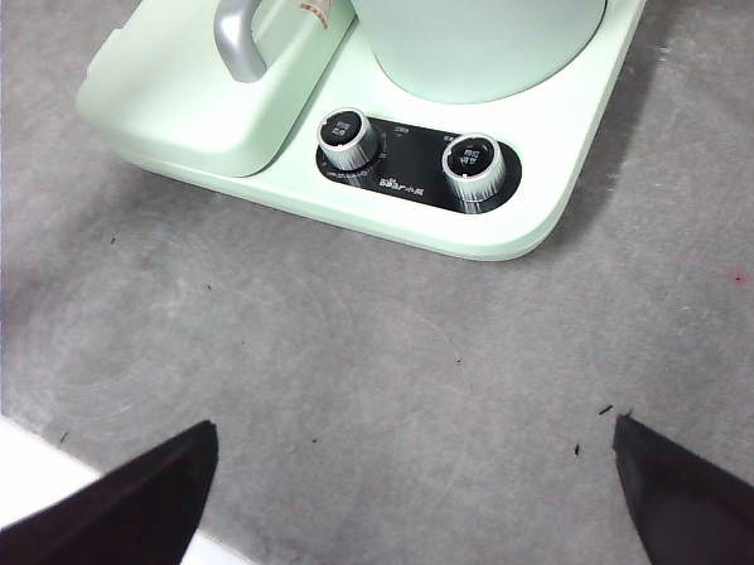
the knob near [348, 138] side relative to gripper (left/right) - left
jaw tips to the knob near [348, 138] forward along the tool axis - 9.8 in
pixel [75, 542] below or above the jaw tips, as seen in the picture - below
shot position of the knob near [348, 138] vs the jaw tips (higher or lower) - higher
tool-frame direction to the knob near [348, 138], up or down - up
